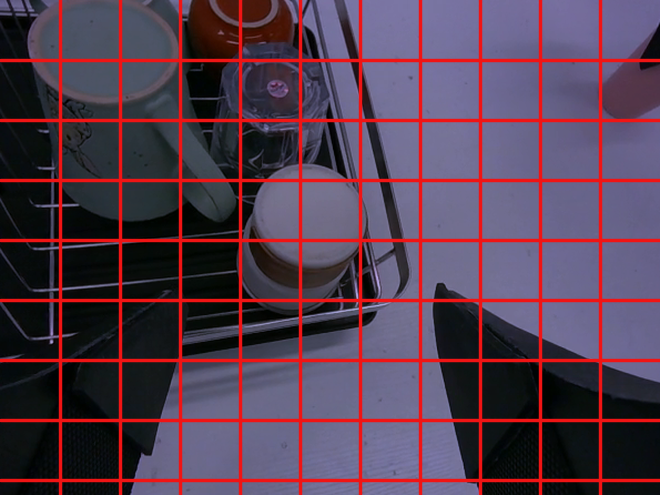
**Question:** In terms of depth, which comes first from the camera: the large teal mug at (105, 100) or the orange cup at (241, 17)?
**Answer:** The large teal mug.

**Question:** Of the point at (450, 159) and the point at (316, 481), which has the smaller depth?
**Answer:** The point at (316, 481).

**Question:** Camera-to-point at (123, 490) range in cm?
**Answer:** 10.8 cm.

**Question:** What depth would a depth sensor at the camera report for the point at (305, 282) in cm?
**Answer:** 25.2 cm.

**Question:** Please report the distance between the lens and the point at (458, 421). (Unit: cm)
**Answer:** 11.6 cm.

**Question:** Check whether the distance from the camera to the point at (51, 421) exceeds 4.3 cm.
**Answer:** Yes.

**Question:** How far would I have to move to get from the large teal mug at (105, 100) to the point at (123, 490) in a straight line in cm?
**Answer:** 18.0 cm.

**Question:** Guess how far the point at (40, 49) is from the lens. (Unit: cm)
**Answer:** 21.3 cm.

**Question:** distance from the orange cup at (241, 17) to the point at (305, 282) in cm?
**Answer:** 20.4 cm.

